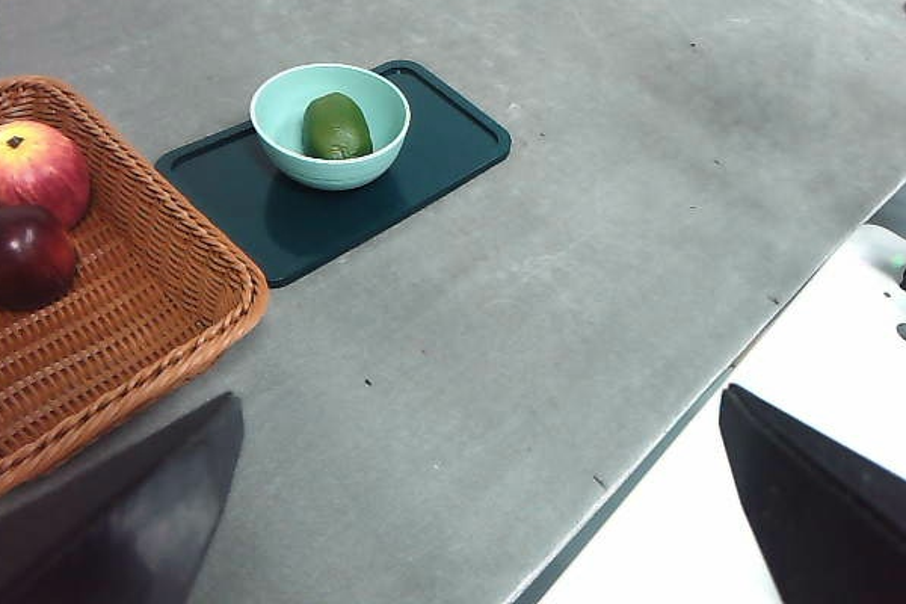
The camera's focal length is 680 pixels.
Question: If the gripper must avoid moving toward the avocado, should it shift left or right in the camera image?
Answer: Right

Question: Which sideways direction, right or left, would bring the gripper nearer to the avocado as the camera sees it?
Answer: Left

